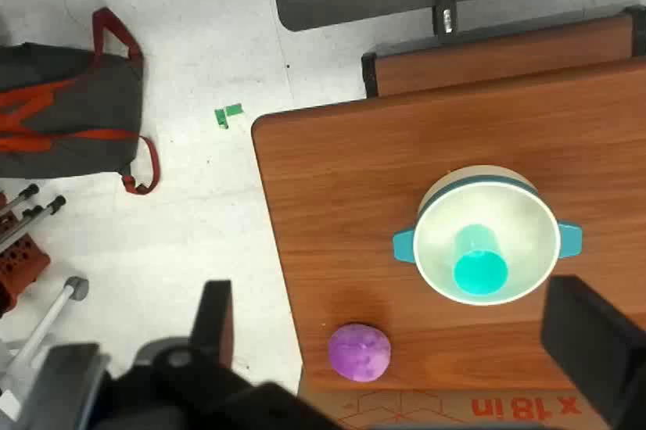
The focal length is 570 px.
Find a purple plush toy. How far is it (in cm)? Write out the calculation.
Pixel: (359, 343)
Edge pixels: (329, 352), (389, 352)
Span in the image = 389 − 329 = 60 px
Physical span ≈ 6.5 cm
Distance = focal length × physical span ÷ span in the image = 570 × 6.5 ÷ 60 = 61.8 cm
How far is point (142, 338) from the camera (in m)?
1.77
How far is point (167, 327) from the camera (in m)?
1.73
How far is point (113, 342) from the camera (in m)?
1.81
